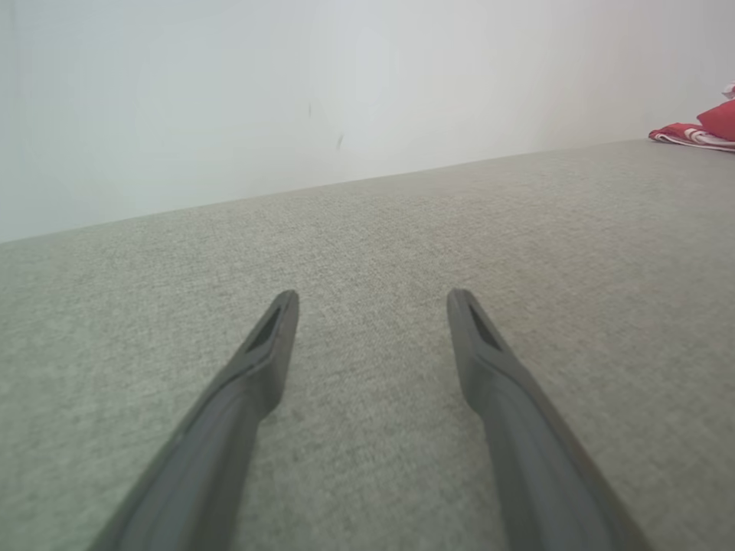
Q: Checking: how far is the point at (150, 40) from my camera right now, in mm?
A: roughly 333 millimetres
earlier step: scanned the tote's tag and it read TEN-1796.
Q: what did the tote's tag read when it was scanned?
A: it read TEN-1796
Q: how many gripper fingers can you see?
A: there are two gripper fingers in view.
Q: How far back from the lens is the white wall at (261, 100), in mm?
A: roughly 398 millimetres
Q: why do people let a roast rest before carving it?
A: resting helps the meat hold on to its juices when you cut it.
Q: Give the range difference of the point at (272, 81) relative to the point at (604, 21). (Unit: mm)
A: roughly -157 millimetres
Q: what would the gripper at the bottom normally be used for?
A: it's normally used for grabbing and holding things.
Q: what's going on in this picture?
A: a gripper is held over a bare speckled grey surface with a pale wall behind it and something red and white at the right edge.
